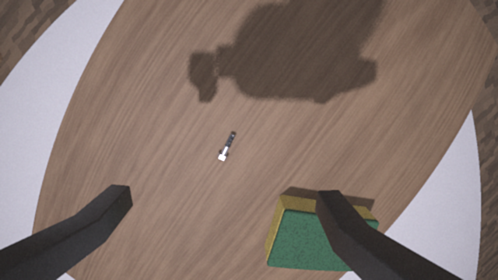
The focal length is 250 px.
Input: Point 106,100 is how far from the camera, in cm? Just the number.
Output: 20.3
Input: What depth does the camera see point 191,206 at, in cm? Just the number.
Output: 23.0
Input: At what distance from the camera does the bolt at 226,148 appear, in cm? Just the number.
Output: 21.0
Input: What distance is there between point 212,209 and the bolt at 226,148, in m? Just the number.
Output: 0.064
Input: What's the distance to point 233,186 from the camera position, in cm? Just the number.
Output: 22.6
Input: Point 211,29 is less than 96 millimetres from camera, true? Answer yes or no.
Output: No.
